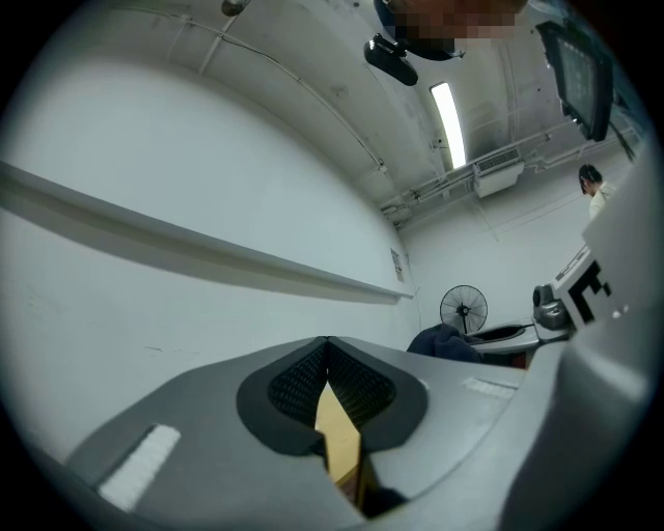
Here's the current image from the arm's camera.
Q1. I want the depth gap: how far behind the surface at [263, 285] is the surface at [424, 274]?
Options: 3919 millimetres | 2731 millimetres | 1903 millimetres | 1326 millimetres
A1. 1903 millimetres

Q2. what depth is the surface at [248, 203] at
Options: 1592 millimetres | 796 millimetres | 1126 millimetres | 2250 millimetres
A2. 796 millimetres

Q3. Tell me the distance from the viewpoint to the surface at [443, 148].
Options: 1769 millimetres | 3465 millimetres
A3. 1769 millimetres

